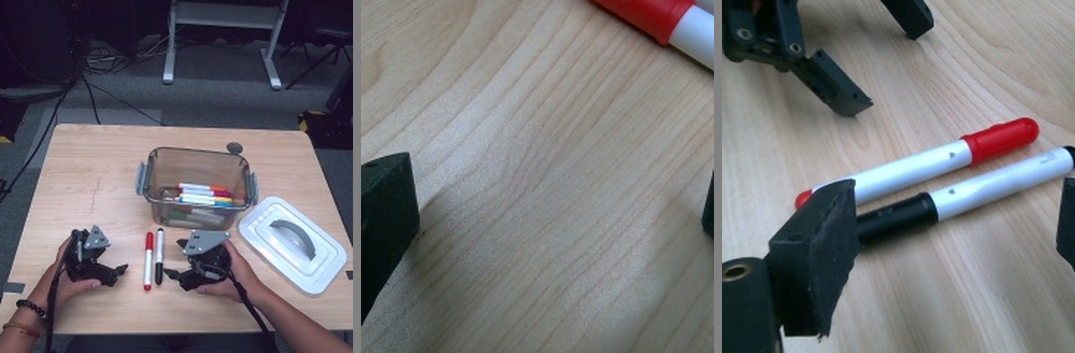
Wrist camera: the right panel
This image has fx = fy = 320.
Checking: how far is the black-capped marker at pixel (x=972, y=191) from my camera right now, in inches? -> That's 6.0 inches.
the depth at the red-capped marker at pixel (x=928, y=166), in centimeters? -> The camera is 16.0 centimeters from the red-capped marker at pixel (x=928, y=166).
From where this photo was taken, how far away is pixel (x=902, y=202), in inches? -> Depth: 5.9 inches.
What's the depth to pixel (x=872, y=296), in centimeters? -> 14.1 centimeters from the camera.
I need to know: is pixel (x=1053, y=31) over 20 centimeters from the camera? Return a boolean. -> True
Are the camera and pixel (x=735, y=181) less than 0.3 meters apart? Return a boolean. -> True
